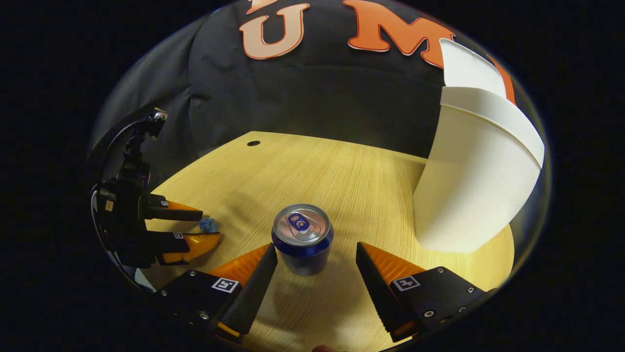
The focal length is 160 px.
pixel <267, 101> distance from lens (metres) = 0.596
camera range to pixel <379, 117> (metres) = 0.491
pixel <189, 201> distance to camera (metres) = 0.307
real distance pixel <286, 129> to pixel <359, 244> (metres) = 0.662
